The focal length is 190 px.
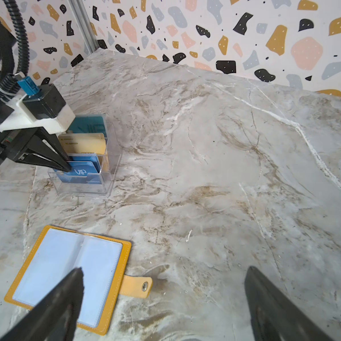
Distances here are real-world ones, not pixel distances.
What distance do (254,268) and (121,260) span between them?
0.720 ft

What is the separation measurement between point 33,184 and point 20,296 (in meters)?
0.195

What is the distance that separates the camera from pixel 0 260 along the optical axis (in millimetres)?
297

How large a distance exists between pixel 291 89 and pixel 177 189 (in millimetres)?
339

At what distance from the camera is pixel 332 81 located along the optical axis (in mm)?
411

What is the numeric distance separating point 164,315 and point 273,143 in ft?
1.024

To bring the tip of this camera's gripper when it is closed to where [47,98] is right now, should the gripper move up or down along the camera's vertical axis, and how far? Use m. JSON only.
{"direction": "up", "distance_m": 0.126}

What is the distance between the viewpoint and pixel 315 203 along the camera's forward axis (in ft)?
0.943

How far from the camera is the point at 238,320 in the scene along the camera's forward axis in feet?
0.737

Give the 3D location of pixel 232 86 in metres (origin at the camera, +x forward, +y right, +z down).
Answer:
(0.467, 0.150, -0.192)

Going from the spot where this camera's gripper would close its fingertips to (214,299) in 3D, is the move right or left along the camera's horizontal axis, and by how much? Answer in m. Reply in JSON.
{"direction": "right", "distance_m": 0.058}

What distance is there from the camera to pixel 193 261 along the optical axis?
0.264 meters

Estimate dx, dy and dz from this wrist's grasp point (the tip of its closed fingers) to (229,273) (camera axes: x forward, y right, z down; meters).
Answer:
(0.156, 0.080, 0.075)

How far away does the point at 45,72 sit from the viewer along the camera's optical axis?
635mm

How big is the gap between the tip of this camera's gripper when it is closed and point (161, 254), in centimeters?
19.0

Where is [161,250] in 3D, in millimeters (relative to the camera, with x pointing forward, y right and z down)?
(277, -13, 107)

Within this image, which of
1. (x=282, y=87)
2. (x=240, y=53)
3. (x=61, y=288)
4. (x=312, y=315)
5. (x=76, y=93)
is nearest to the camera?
(x=61, y=288)

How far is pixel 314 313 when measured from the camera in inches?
8.67

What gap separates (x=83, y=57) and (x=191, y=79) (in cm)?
48.2

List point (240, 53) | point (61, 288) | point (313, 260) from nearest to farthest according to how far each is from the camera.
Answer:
point (61, 288)
point (313, 260)
point (240, 53)

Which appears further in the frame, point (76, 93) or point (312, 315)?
point (76, 93)

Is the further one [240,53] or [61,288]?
[240,53]

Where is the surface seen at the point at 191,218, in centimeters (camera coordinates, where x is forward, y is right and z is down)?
(29.7, 3.2, 6.9)

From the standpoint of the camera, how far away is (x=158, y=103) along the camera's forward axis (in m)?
0.468

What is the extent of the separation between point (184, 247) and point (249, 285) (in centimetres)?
19.2

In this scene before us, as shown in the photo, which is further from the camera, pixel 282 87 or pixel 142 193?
pixel 282 87

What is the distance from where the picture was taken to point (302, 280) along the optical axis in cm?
23.9
